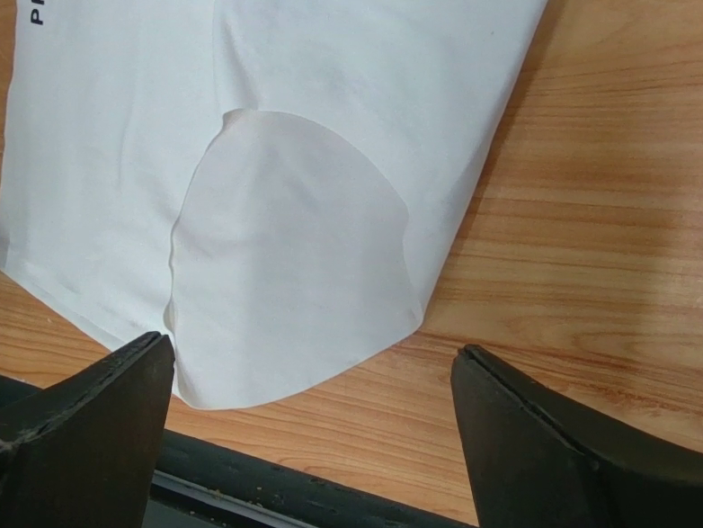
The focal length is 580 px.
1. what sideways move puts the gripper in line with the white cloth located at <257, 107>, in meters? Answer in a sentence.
Lining my fingers up with the white cloth located at <257, 107> takes a sideways move of 0.020m to the left.
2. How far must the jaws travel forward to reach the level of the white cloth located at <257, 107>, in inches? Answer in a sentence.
Ignoring sideways offset, the white cloth located at <257, 107> is ahead of the fingertips along the approach axis by 4.1in.
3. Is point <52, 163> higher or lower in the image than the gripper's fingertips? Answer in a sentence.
Point <52, 163> is higher in the image.
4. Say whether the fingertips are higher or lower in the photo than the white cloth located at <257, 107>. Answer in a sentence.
In the photo, the fingertips appear lower than the white cloth located at <257, 107>.
